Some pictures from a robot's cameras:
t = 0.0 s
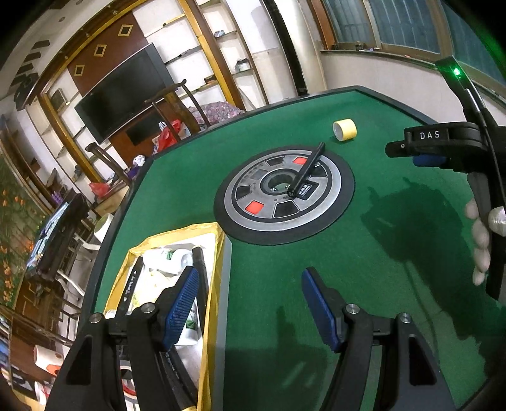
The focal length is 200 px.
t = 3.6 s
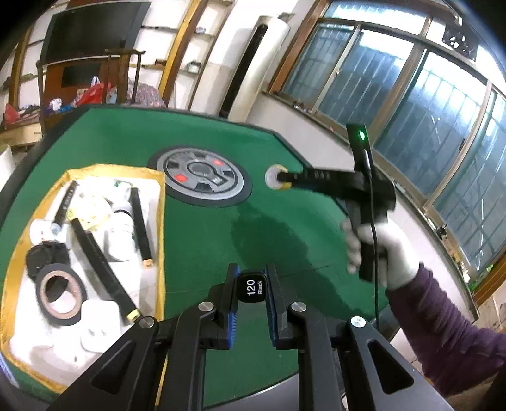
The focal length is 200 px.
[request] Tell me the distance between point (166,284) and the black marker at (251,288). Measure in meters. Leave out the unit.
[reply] 0.151
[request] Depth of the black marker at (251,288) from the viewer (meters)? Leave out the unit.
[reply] 0.092
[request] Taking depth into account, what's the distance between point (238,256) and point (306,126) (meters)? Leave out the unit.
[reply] 1.553
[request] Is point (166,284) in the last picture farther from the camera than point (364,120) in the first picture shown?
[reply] no
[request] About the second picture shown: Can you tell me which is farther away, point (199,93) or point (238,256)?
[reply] point (199,93)
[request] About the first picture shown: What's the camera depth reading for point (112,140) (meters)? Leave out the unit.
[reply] 1.870
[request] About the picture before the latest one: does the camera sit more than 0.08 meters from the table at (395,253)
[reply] yes
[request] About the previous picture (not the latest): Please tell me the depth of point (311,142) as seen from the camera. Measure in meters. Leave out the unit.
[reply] 0.356
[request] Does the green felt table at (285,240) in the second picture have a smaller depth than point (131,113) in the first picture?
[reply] yes
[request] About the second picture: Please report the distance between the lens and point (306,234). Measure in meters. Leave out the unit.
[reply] 0.380
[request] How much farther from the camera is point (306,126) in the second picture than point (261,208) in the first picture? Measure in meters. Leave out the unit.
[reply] 1.206
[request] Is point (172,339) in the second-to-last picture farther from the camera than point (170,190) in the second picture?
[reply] no
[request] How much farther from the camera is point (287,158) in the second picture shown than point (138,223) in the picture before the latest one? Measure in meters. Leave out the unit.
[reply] 0.284
